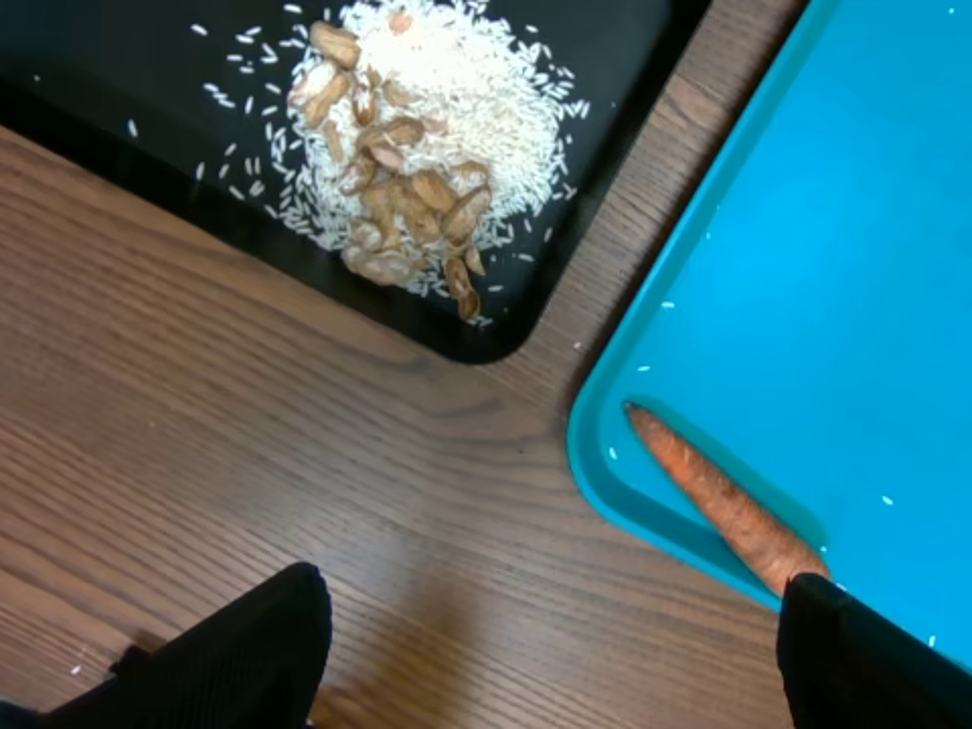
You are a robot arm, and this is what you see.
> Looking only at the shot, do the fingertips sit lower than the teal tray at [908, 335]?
Yes.
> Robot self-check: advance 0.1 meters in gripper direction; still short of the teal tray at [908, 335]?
yes
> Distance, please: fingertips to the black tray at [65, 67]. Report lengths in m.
It's 0.310 meters.
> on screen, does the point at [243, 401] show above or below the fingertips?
The point at [243, 401] appears above the fingertips in the picture.
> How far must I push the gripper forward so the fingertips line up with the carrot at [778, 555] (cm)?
15.6 centimeters more.
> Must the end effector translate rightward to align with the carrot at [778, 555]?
yes
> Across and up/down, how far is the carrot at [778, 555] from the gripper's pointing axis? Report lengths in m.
The gripper should go 0.099 meters to the right and 0.133 meters down.
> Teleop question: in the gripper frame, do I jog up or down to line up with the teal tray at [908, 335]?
Move down.
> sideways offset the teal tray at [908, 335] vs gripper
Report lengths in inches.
6.3 inches to the right.
